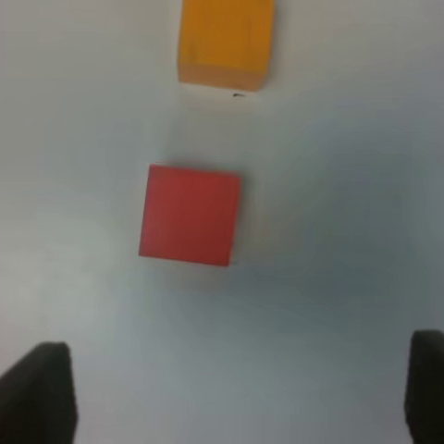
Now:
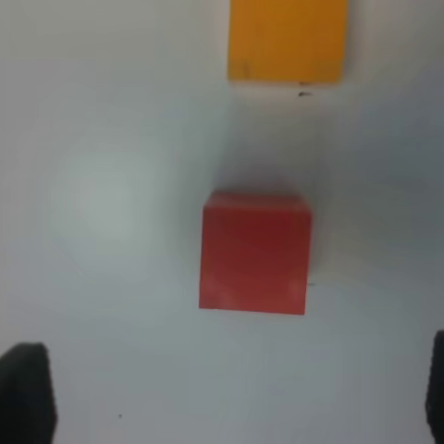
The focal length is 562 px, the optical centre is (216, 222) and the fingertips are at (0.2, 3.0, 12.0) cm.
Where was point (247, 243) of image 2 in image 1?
[184, 200]
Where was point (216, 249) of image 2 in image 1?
[158, 202]
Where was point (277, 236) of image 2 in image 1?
[210, 195]
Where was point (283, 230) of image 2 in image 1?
[215, 190]
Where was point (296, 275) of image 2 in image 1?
[224, 231]
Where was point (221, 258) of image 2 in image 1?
[161, 211]
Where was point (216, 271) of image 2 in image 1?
[156, 222]
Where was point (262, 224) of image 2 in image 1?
[198, 183]
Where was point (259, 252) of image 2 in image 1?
[194, 208]
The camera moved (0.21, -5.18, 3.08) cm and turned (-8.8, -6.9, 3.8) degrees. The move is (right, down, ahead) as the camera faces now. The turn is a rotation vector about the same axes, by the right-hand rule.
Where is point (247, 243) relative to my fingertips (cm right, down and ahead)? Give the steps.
Match in image 1: (184, 200)
Lens distortion: small
With the camera's turn undone = (184, 200) rotated by (8.8, 6.9, -3.8) degrees = (248, 112)
Shift in y = 112 - 243 = -131 px
Pixels from centre = 112 - 222 = -110 px
Depth = (focal length * move down - pixels from centre * move ahead) / shift = (562 * (-5.18) - (-110) * 3.08) / (-131) = (-2911.16 - (-338.8)) / (-131) = -2572.36 / (-131) = 19.6 cm
Right of the camera = (x - centre x) * depth / focal length = (247 - 216) * 19.6 / 562 = 1.1 cm
Down from the camera = (y - centre y) * depth / focal length = (243 - 222) * 19.6 / 562 = 0.7 cm
Offset = (right, down, depth) - fingertips = (1.1, 0.7, 19.6) - (0.2, 3.0, 12.0) = (0.9, -2.3, 7.6) cm
Would closing now pinch that exact spot? no
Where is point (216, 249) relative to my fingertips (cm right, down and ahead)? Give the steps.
Match in image 1: (158, 202)
Lens distortion: small
With the camera's turn undone = (158, 202) rotated by (8.8, 6.9, -3.8) degrees = (221, 116)
Shift in y = 116 - 249 = -133 px
Pixels from centre = 116 - 222 = -106 px
Depth = (focal length * move down - pixels from centre * move ahead) / shift = (562 * (-5.18) - (-106) * 3.08) / (-133) = (-2911.16 - (-326.48)) / (-133) = -2584.68 / (-133) = 19.4 cm
Right of the camera = (x - centre x) * depth / focal length = (216 - 216) * 19.4 / 562 = 0.0 cm
Down from the camera = (y - centre y) * depth / focal length = (249 - 222) * 19.4 / 562 = 0.9 cm
Offset = (right, down, depth) - fingertips = (0.0, 0.9, 19.4) - (0.2, 3.0, 12.0) = (-0.2, -2.1, 7.4) cm
Would closing now pinch that exact spot? no
